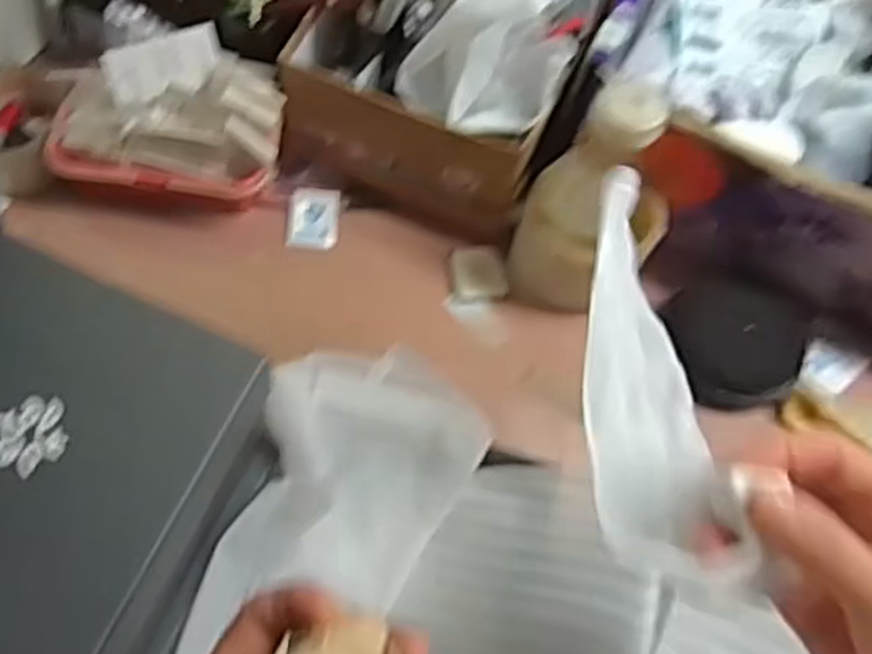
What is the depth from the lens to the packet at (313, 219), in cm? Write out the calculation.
Edge pixels: (313, 187), (313, 251)
Physical size across the view ≈ 4.9 cm
Size in the image = 251 − 187 = 64 px
Focal length ≈ 900 px
Depth = focal length × physical size ÷ size in the image = 900 × 4.9 ÷ 64 = 68.9 cm
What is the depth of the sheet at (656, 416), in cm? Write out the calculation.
Edge pixels: (612, 171), (757, 594)
Physical size across the view ≈ 19.4 cm
Size in the image = √((757 − 612)² + (594 − 171)²) = 447 px
Depth = focal length × physical size ÷ size in the image = 900 × 19.4 ÷ 447 = 39.1 cm
